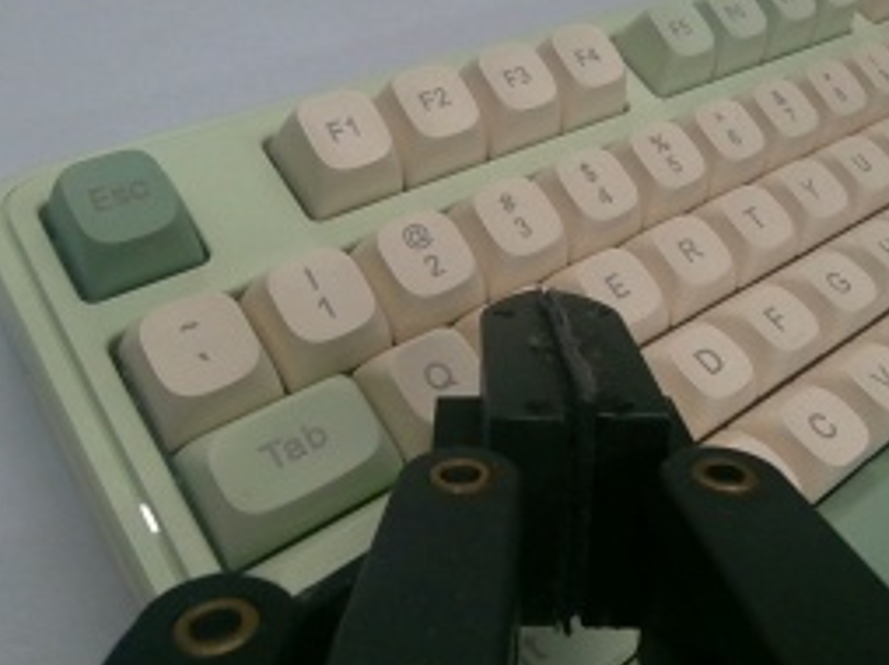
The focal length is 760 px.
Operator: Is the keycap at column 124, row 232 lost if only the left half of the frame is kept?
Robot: No.
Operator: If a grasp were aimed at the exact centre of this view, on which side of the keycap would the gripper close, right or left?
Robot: Right.
